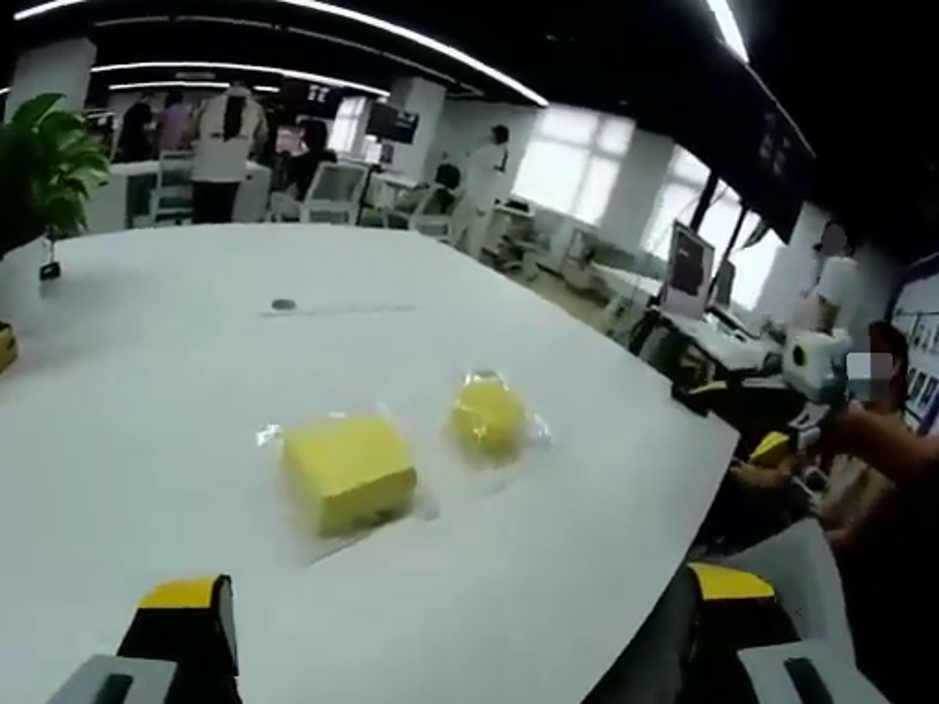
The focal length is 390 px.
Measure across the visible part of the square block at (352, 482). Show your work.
Real span ≈ 9.1 cm
Edge pixels: (334, 417), (366, 527)
Span in pixels = √((366 - 334)² + (527 - 417)²) = 115 px
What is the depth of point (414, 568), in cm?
26.4
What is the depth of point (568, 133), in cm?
449.1
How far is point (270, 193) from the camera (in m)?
2.597
